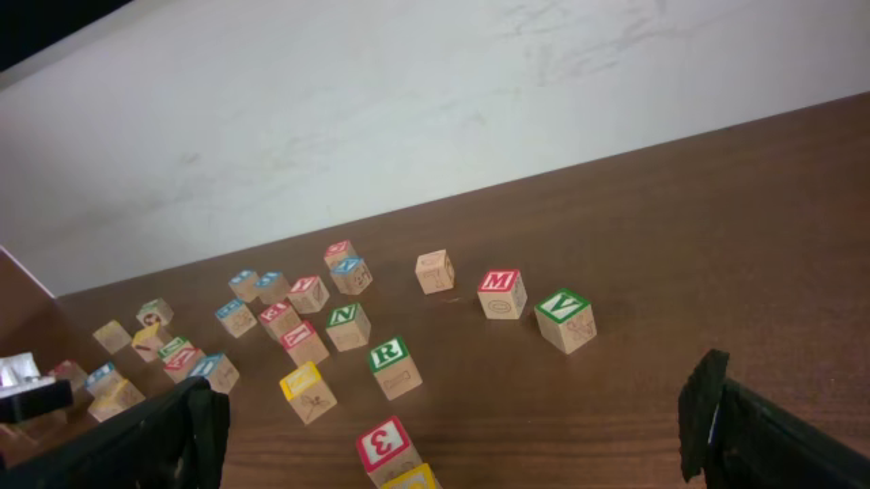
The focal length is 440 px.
- If one arm comes in from the left edge of the photo and another from the right, which arm is farther from the block at [566, 321], right or left?
- left
- Splitting the image down the middle and listing items per half, on which half's list, left or right, does the block at [566, 321] appear?
- right
